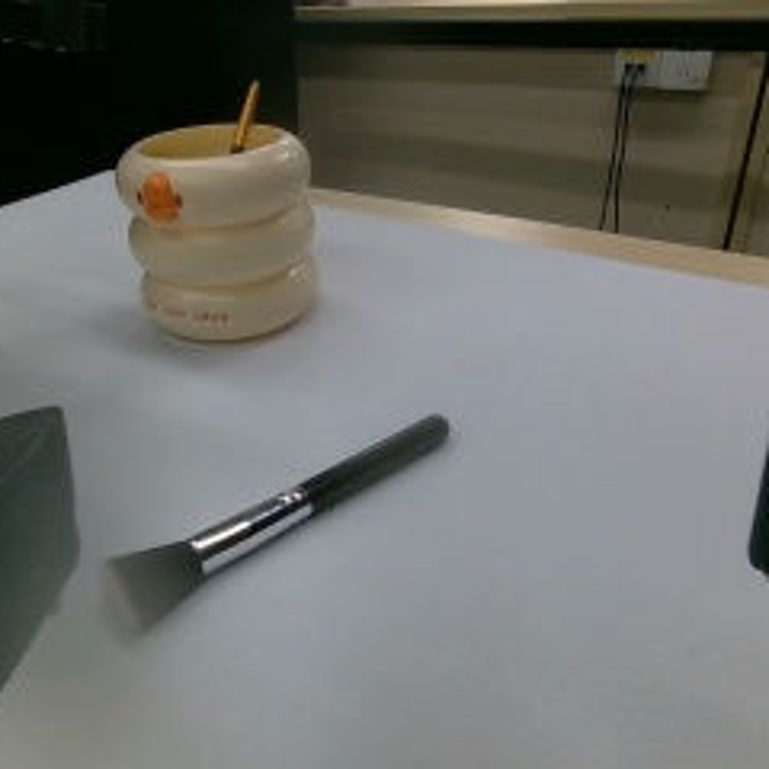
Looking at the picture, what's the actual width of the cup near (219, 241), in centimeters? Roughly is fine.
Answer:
Looks like 10 centimeters.
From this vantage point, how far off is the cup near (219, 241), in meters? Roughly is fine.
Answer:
Looks like 0.35 meters.
